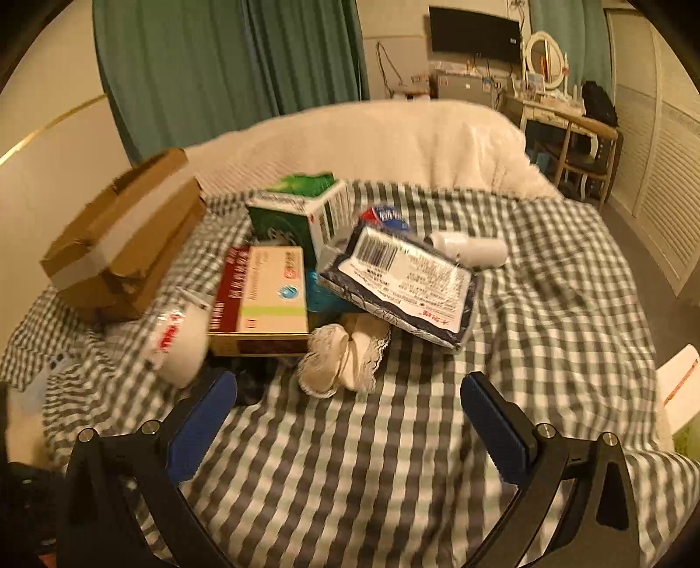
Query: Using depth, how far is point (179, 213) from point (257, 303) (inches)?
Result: 12.0 inches
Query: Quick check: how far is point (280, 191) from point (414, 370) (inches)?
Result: 9.2 inches
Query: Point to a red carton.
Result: (262, 301)
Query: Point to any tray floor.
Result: tray floor not found
